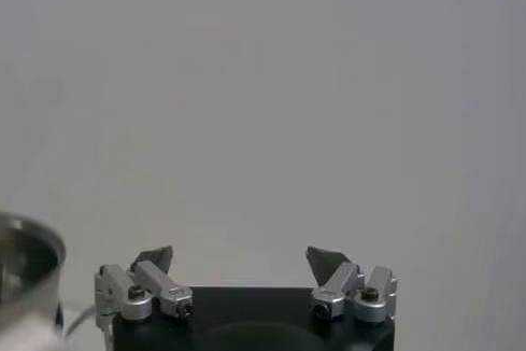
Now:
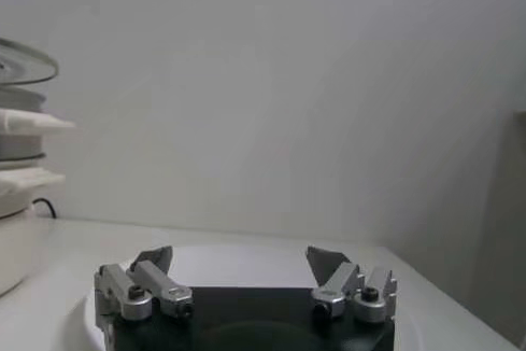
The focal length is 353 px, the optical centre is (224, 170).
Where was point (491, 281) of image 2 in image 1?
out of view
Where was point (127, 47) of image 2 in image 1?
[219, 147]
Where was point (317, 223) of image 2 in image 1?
out of view
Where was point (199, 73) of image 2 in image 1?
[316, 194]
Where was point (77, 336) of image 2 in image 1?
out of view
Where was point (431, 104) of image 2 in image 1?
out of view
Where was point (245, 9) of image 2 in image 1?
[403, 105]
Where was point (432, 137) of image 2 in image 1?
out of view
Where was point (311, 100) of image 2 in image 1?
[509, 265]
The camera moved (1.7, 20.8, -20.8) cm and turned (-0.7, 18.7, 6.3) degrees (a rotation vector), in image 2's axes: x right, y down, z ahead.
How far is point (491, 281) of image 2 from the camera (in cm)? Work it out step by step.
Match in image 1: out of view, so can't triangulate
Depth: about 71.7 cm
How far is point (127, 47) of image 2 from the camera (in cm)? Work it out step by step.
Match in image 1: (219, 147)
Lens distortion: small
With the camera's turn undone = (219, 147) rotated by (0.7, -18.7, -6.3) degrees = (96, 148)
Shift in y = 148 - 47 = 101 px
Pixels from centre = 148 - 170 = -22 px
Depth = (focal length * move down - pixels from centre * move ahead) / shift = (353 * 20.8 - (-22) * (-20.8)) / 101 = (7342.4 - 457.6) / 101 = 6884.8 / 101 = 68.2 cm
